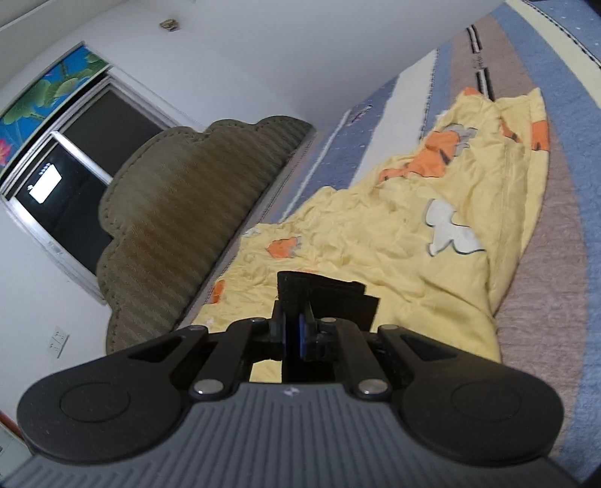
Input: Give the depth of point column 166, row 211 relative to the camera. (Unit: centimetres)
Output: approx. 141.2 cm
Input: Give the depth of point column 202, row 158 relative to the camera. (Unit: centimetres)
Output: approx. 157.9 cm
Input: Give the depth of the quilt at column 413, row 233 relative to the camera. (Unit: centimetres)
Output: approx. 30.9 cm
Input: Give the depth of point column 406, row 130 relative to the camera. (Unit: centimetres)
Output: approx. 61.6 cm
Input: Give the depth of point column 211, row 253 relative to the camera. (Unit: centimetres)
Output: approx. 149.9 cm
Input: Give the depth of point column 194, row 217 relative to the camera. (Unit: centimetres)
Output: approx. 148.6 cm
